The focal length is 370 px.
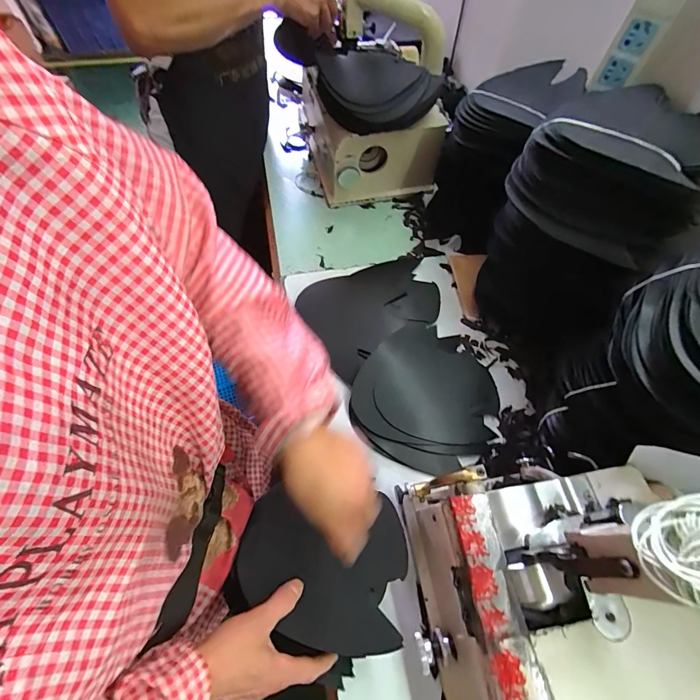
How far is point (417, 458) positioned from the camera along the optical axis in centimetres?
52.6

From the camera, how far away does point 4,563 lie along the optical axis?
0.165 meters

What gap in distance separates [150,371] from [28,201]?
0.419 ft

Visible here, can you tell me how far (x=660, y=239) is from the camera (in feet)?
1.392

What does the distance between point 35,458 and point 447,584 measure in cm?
41.9

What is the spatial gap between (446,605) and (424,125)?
0.768 m

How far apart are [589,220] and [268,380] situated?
408mm

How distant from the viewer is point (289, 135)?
33.95 inches

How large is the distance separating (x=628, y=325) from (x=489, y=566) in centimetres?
27.0

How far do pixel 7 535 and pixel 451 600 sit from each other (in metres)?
0.416

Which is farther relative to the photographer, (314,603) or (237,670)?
(314,603)

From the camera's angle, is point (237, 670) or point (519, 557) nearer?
point (237, 670)

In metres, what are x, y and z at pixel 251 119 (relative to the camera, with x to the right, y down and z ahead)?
(-0.194, -0.452, 0.720)

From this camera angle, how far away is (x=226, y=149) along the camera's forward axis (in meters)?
0.731

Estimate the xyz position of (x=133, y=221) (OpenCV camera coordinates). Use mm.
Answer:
(-135, -80, 229)

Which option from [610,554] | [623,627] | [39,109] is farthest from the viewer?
[623,627]

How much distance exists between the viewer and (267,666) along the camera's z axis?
1.079 ft

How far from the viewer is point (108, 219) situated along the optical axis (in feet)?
0.716

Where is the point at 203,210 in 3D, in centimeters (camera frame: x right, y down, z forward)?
(-13.6, -12.9, 34.1)

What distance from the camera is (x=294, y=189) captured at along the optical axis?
0.782 m

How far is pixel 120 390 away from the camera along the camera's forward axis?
0.249 metres

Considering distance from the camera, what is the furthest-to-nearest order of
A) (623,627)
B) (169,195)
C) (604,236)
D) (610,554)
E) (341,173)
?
1. (341,173)
2. (604,236)
3. (623,627)
4. (169,195)
5. (610,554)
